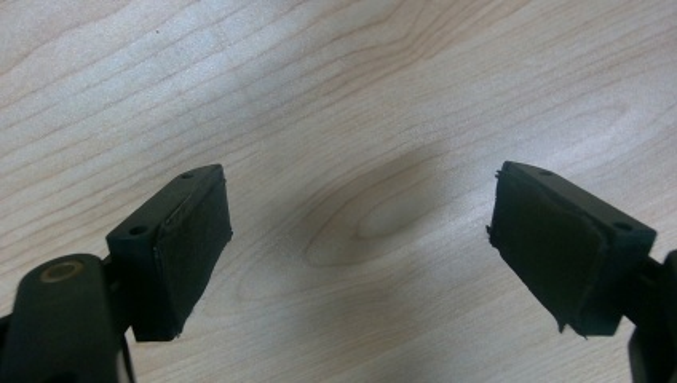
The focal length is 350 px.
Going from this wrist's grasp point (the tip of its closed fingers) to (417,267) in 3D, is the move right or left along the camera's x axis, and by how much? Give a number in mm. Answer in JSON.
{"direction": "right", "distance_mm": 25}

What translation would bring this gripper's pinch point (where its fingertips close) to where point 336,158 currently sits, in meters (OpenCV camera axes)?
(-0.006, -0.007, 0.018)

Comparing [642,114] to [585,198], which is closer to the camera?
[585,198]

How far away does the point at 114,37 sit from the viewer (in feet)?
0.400

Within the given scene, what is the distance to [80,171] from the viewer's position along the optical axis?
12.8 centimetres

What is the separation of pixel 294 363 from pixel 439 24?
0.137 m

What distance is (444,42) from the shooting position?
0.395 ft

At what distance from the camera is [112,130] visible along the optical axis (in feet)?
0.414

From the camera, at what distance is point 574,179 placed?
0.412 ft

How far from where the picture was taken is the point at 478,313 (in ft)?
0.435

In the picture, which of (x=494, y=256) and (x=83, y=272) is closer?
(x=83, y=272)

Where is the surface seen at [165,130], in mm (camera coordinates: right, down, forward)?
(-63, -23, 126)

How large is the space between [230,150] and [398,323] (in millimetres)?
91

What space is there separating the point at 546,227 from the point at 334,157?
0.071m

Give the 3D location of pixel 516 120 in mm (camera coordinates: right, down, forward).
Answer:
(63, -25, 123)

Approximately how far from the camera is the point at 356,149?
12.5 cm

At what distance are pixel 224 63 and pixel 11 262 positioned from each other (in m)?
0.113

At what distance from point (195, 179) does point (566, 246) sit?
0.295 feet

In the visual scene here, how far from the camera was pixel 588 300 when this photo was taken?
6.9cm

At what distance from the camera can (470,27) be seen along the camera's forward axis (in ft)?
0.392

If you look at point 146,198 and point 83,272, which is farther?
point 146,198

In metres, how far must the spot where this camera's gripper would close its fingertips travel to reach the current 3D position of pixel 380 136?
0.025

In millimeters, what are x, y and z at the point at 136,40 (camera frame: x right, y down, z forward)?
(-72, -54, 122)

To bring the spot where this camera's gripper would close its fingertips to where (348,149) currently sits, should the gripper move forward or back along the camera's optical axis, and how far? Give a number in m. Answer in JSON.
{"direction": "forward", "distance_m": 0.018}
